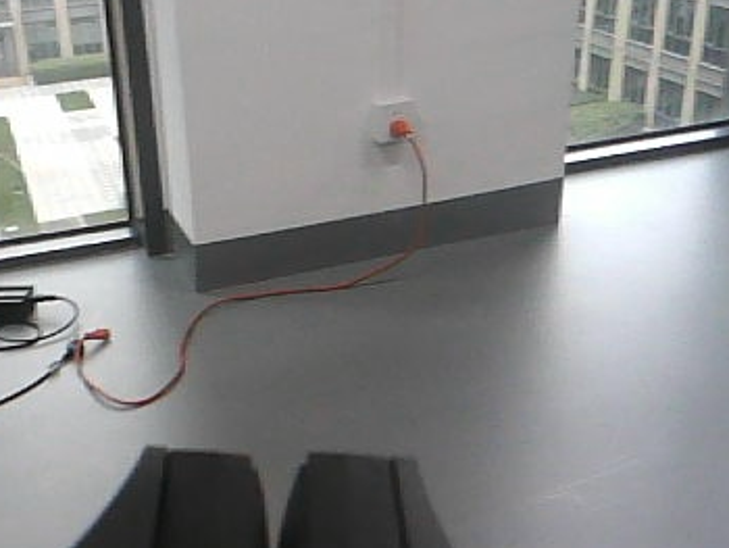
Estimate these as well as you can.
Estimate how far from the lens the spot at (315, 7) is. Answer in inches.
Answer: The spot at (315, 7) sits about 82.0 in away.
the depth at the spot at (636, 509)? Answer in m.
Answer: The camera is 1.542 m from the spot at (636, 509).
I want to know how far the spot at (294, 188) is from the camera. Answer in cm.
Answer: 220.6 cm.
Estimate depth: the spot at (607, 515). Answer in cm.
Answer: About 152.6 cm.
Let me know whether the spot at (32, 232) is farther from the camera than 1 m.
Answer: yes
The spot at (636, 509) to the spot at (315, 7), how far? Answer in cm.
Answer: Around 114.0 cm.
